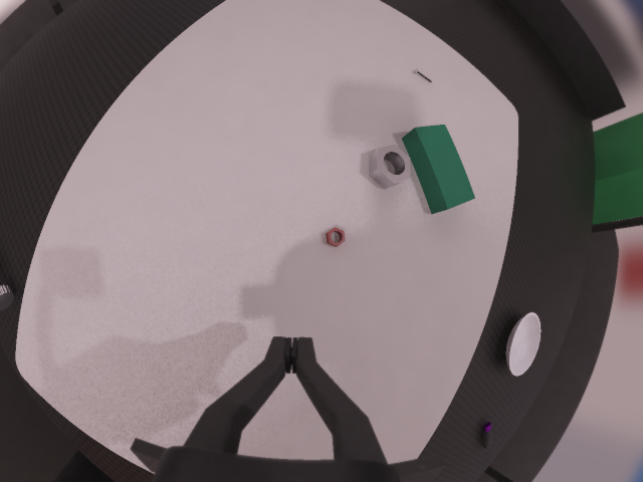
Along the camera's viewing axis, the surface at (440, 38) is 275 mm out.
The camera's distance to the plug located at (486, 435) comes out to 218 mm.
Between the bowl located at (523, 343) and the nut located at (395, 161), the nearer to the camera turns out to be the nut.
The distance between the lens and the block located at (438, 167) is 204 mm.
